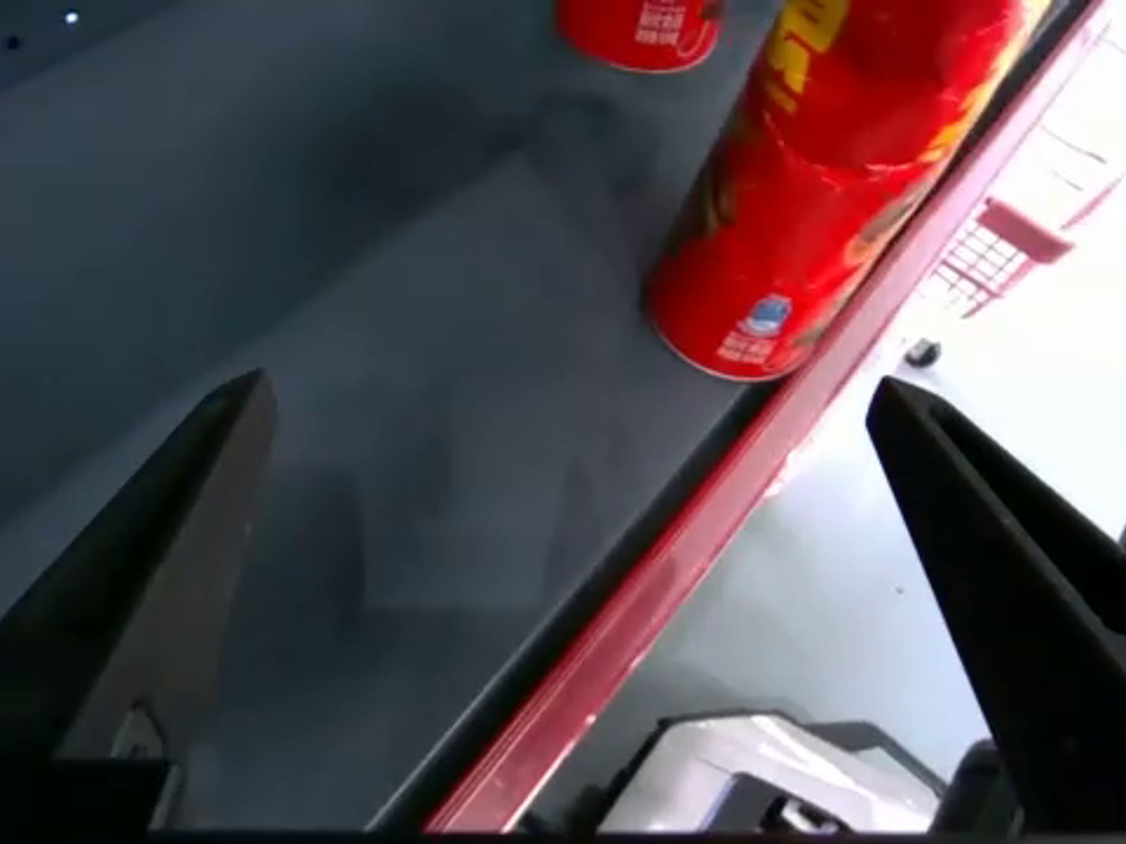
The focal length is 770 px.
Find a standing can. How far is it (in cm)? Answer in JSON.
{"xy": [829, 191], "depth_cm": 20.4}
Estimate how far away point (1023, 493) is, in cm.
10.3
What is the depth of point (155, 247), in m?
0.270
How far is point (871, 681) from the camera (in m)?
1.148
